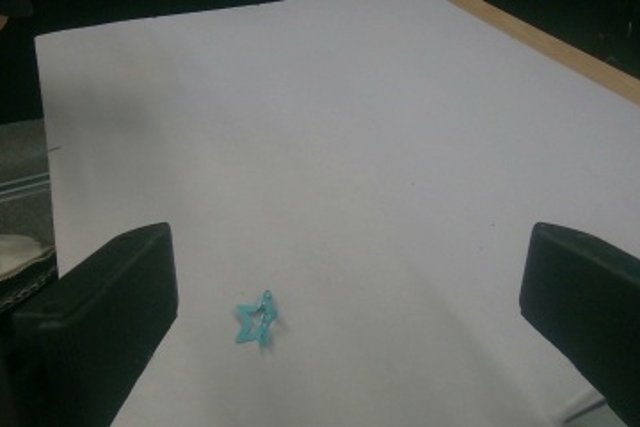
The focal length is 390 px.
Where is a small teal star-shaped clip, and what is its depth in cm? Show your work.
Position in the image: (253, 333)
Opposite edges: (239, 318), (276, 318)
Size in pixels = 276 - 239 = 37 px
True size ≈ 2.0 cm
Distance = focal length × true size / size in pixels = 390 × 2.0 / 37 = 21.1 cm
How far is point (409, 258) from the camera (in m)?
0.241
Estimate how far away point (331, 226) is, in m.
0.255
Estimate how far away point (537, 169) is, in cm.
30.4
